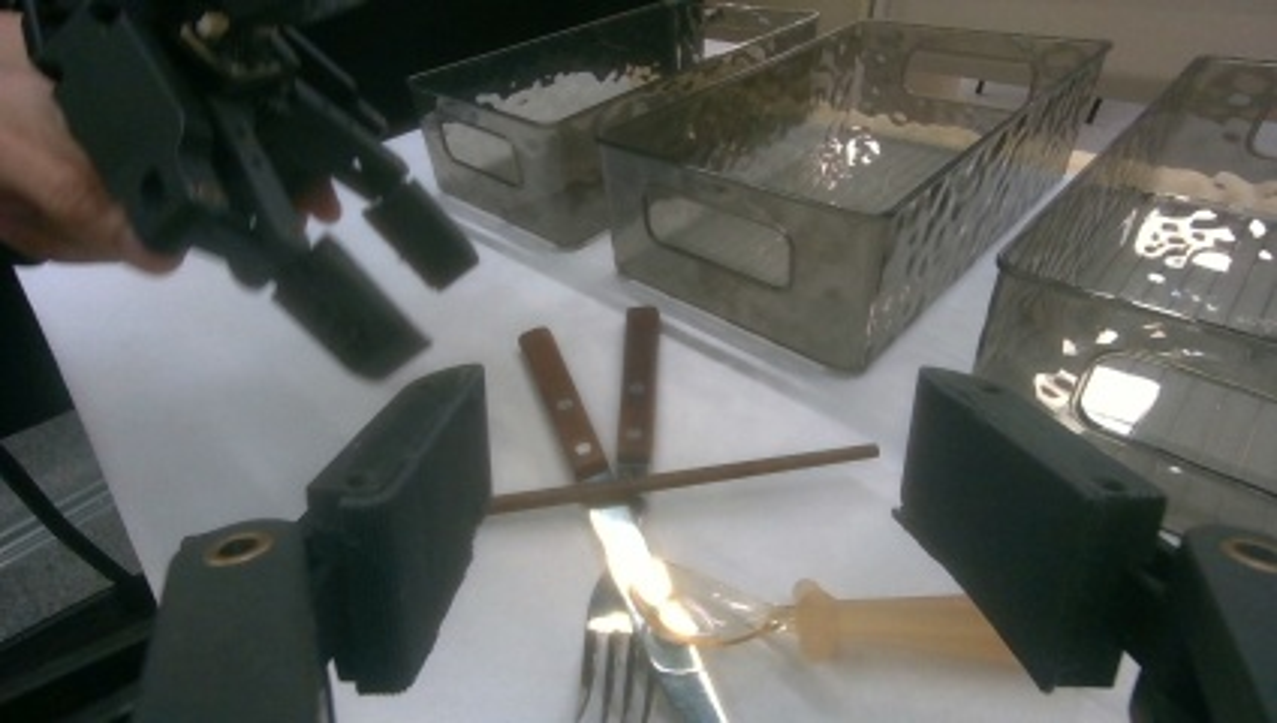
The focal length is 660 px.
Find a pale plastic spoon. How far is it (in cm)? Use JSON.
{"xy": [697, 613], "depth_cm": 20.4}
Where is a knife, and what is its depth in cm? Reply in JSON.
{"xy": [630, 564], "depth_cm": 21.8}
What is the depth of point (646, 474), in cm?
24.1
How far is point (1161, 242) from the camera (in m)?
0.341
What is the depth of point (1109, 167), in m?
0.267
